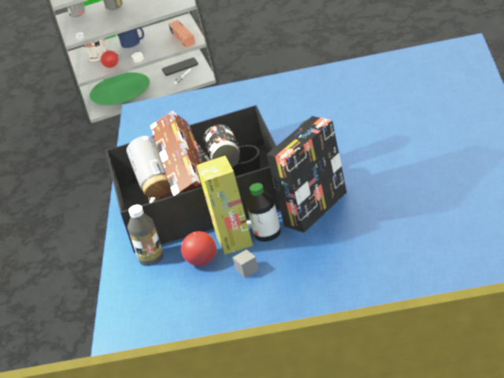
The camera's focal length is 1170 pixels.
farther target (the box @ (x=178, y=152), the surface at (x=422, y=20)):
the surface at (x=422, y=20)
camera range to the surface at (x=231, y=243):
269 centimeters
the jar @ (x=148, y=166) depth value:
279 centimeters
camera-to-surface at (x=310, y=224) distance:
272 centimeters
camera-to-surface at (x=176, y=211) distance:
274 centimeters
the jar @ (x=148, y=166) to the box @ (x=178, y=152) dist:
8 centimeters
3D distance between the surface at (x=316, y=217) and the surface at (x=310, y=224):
2 centimeters
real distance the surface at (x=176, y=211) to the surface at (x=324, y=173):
36 centimeters
